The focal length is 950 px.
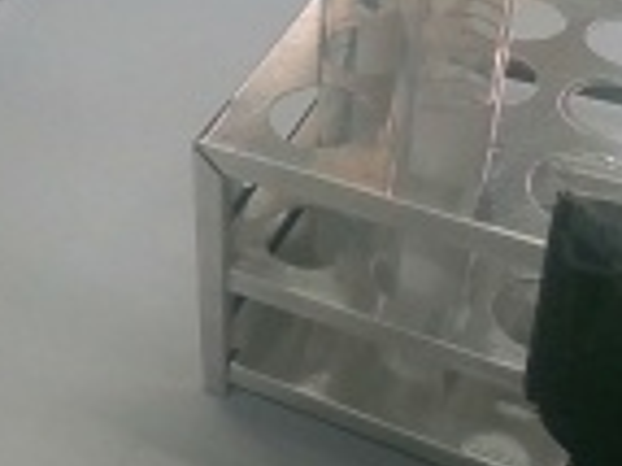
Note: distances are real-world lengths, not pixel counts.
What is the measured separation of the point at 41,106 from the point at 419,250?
164 mm

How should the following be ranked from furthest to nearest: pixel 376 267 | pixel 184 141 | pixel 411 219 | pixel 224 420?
pixel 184 141 → pixel 224 420 → pixel 376 267 → pixel 411 219

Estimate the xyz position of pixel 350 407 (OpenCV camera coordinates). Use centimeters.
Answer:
(0.8, 3.7, 20.7)

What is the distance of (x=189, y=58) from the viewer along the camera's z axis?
31.9 cm

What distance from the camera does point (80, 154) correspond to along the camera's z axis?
280 millimetres

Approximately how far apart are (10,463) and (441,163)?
0.113m

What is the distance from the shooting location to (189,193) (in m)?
0.270

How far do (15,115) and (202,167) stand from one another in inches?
5.58

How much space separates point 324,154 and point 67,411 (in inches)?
3.52

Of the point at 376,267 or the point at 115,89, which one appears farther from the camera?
the point at 115,89

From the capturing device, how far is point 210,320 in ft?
0.665

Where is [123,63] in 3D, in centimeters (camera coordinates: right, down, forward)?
(-6.3, -5.7, 31.5)

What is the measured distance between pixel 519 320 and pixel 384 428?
0.130 feet

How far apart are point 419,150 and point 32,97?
0.176 metres

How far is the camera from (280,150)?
17.1 centimetres

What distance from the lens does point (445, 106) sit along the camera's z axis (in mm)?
158

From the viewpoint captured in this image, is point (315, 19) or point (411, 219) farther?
point (315, 19)

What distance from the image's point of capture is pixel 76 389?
217 mm

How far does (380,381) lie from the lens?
209 mm

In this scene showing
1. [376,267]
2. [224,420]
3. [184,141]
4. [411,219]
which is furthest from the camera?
[184,141]

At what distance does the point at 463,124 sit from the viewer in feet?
0.524

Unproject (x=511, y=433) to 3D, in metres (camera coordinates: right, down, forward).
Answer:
(0.040, 0.041, 0.204)

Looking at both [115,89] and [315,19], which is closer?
[315,19]
